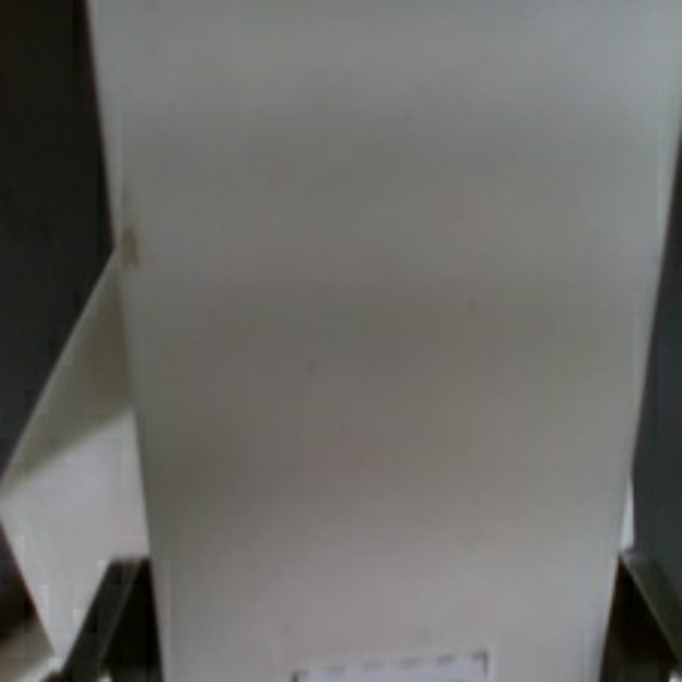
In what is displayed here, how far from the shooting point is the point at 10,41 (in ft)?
0.635

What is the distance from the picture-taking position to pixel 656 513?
28.2 centimetres

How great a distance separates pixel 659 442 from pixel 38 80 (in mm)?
327

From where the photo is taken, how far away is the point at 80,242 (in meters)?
0.211

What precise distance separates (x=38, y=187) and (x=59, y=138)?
15 mm

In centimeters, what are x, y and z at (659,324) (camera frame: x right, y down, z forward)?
(16.9, -0.3, 26.0)

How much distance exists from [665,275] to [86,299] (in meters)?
0.288

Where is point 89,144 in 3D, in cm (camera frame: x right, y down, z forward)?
(-10.8, -4.6, 20.4)

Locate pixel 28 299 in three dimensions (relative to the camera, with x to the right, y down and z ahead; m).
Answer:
(-0.140, -0.009, 0.212)

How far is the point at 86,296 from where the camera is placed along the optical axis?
215 mm

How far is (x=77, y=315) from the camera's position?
0.709ft

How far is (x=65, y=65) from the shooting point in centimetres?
19.8

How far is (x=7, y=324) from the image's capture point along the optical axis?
0.213m

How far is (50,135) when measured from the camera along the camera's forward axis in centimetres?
20.2

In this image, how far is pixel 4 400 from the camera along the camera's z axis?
219 mm
